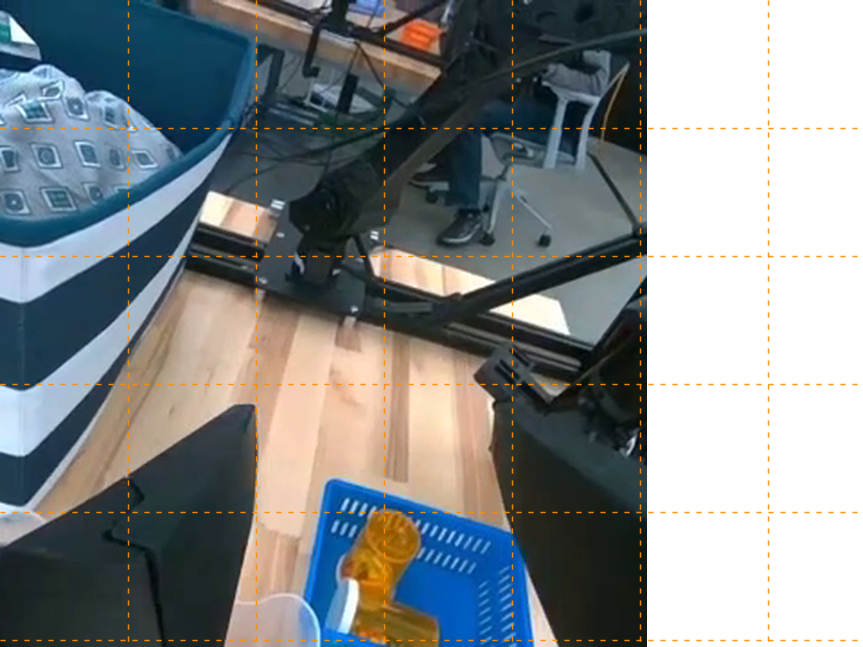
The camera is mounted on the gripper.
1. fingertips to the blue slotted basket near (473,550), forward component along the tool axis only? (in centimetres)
26.5 cm.
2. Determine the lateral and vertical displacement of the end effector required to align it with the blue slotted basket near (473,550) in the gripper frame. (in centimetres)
Right 9.8 cm / down 25.7 cm.
